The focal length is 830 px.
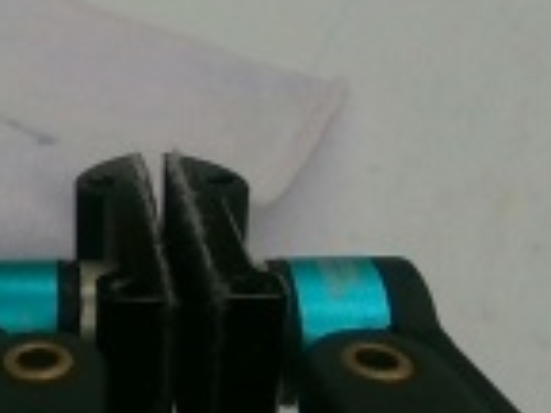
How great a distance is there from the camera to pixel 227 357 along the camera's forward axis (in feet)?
0.264

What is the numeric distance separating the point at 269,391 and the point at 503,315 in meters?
0.121

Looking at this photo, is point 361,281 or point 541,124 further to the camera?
point 541,124

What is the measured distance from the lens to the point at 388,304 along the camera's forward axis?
0.283 ft

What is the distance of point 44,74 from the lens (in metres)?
0.219

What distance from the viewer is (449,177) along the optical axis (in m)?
0.214

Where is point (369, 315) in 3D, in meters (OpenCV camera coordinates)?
(0.008, 0.011, 0.085)

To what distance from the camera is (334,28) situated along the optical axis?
24.4 centimetres

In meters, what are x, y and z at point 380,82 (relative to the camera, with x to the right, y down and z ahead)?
(0.026, -0.033, 0.232)

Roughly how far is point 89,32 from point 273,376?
0.569ft

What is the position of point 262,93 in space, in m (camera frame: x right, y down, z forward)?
(-0.004, -0.030, 0.224)

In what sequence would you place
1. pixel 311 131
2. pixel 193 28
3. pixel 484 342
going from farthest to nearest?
pixel 193 28
pixel 311 131
pixel 484 342

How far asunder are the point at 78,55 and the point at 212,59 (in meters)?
0.037

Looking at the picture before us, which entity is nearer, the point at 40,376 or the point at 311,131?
the point at 40,376

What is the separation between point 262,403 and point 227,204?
0.083 ft

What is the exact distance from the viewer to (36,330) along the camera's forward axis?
0.240 ft

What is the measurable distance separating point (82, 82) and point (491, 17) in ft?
0.377

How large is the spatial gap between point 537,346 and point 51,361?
13.9 centimetres

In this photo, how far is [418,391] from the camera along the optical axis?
7.2 centimetres

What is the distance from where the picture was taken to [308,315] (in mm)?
84

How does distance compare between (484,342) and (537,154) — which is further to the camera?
(537,154)

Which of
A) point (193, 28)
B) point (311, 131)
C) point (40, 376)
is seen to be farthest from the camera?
point (193, 28)

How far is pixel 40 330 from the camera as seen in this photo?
0.073 meters
